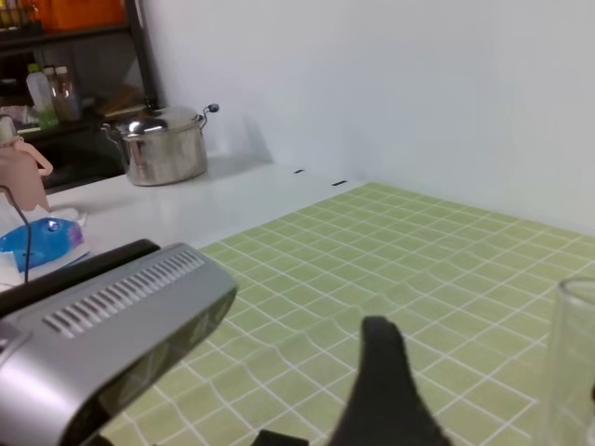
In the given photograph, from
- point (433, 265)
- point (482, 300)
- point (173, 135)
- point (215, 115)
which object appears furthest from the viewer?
point (215, 115)

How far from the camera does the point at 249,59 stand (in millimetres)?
1244

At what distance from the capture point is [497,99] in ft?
2.651

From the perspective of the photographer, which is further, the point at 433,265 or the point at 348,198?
the point at 348,198

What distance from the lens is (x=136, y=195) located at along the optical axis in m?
1.183

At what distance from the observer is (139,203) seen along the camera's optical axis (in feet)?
3.716

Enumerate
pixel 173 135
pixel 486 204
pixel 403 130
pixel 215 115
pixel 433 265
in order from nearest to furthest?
pixel 433 265
pixel 486 204
pixel 403 130
pixel 173 135
pixel 215 115

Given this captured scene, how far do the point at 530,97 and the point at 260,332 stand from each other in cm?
48.4

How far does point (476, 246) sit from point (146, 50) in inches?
46.63

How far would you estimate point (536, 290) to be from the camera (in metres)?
0.645

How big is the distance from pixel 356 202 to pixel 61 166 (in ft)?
3.637

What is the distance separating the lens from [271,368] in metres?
0.566

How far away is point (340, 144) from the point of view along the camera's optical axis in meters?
1.103

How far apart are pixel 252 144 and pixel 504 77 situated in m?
0.677

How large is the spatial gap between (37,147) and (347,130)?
92.8 centimetres

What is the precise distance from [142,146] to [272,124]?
285 mm

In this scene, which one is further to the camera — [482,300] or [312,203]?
[312,203]

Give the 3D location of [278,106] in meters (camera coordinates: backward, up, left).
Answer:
(-1.219, 0.287, 0.019)

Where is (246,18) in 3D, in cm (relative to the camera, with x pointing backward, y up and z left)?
(-120.2, 46.8, 8.5)

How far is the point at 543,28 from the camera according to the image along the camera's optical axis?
72.4 cm

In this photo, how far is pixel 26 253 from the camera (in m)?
0.836

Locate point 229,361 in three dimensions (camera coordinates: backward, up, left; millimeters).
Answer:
(-584, -127, 60)

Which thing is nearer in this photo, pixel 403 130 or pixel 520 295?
pixel 520 295
